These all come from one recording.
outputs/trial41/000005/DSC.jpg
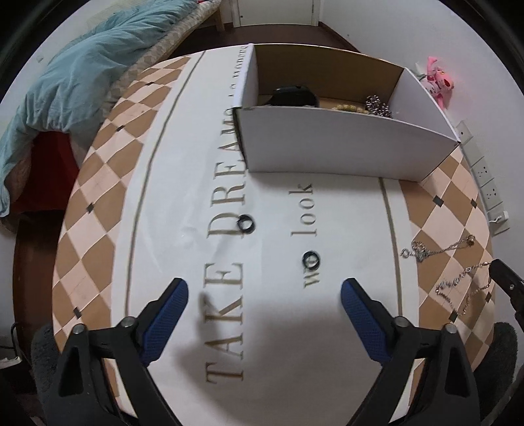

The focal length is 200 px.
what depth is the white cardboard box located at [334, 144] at Somewhere near 0.128 metres.
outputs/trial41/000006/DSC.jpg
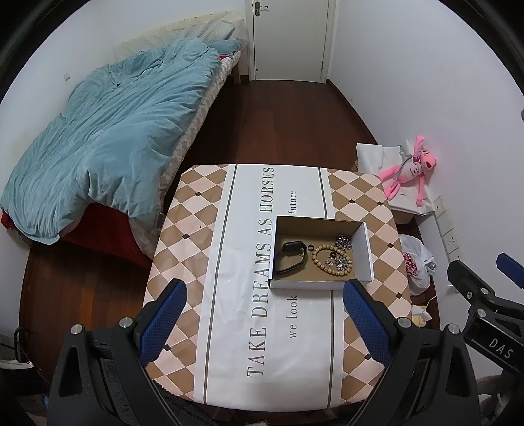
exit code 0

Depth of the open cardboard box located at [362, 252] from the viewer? About 0.347 metres from the camera.
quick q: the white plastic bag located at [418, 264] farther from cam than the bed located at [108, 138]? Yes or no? yes
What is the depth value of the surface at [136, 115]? It's about 0.455 metres away.
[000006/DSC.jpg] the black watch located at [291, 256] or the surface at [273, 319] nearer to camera Going with the surface at [273, 319].
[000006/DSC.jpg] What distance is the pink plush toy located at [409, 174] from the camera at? Roughly 0.756 metres.
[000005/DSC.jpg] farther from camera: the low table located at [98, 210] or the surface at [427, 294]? The low table located at [98, 210] is the more distant one.
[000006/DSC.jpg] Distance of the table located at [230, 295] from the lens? Somewhere near 0.358 metres.
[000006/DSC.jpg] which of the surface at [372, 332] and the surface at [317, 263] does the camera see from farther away The farther one is the surface at [317, 263].
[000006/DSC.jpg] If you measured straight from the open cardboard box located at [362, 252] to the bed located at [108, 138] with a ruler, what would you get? Around 0.665 metres, point to point.
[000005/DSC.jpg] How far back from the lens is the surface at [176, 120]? Close to 0.199 metres.
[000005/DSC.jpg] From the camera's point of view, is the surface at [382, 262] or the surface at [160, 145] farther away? The surface at [160, 145] is deeper.
